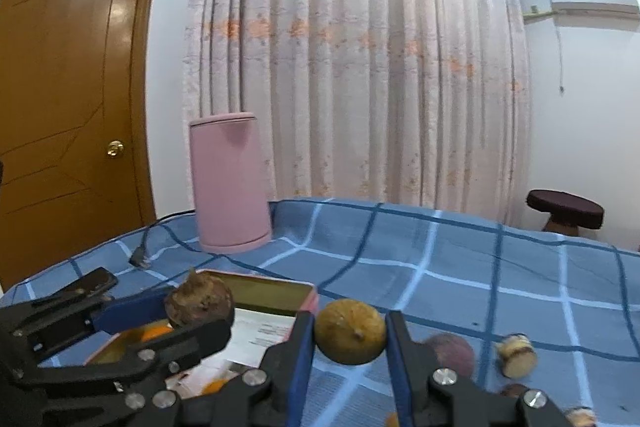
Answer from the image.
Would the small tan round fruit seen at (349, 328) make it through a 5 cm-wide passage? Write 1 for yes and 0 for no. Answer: 1
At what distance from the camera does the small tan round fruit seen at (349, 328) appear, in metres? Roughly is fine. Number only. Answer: 0.10
